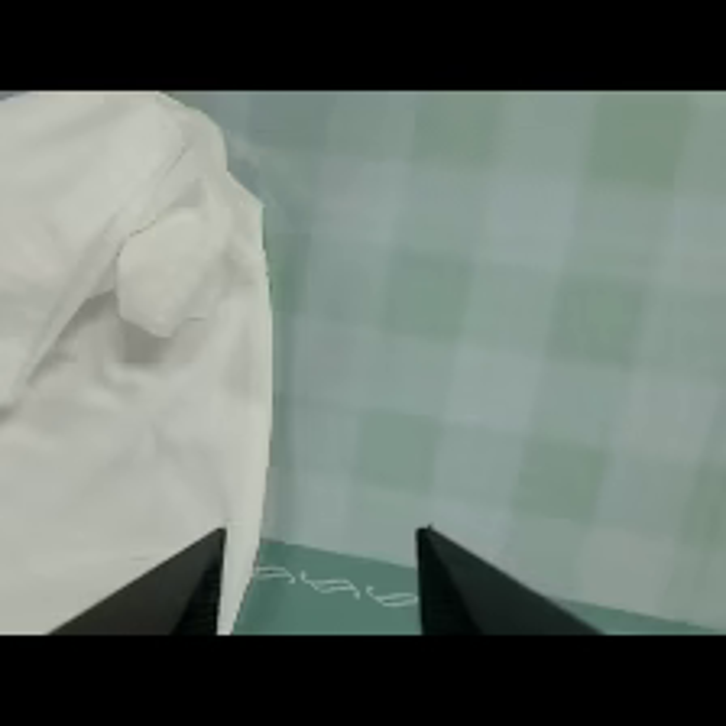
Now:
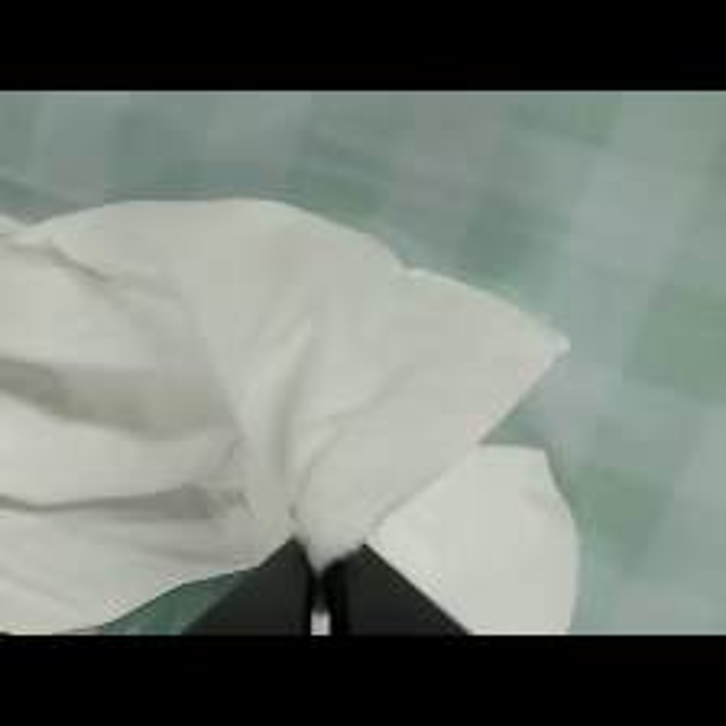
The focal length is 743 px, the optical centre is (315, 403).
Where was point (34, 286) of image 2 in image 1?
out of view
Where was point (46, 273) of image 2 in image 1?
out of view
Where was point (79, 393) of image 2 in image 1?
out of view
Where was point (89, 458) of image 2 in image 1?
out of view
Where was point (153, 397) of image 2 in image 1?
out of view
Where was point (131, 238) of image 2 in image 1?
out of view
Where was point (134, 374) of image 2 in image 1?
out of view
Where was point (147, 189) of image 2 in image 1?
out of view
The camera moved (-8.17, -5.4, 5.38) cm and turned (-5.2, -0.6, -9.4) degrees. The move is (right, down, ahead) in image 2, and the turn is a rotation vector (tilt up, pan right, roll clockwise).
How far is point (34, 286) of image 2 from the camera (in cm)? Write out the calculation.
Same point in image 1: out of view, so can't triangulate
Depth by eye ≈ 33.1 cm
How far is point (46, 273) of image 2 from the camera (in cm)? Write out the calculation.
Same point in image 1: out of view, so can't triangulate
Depth by eye ≈ 32.9 cm
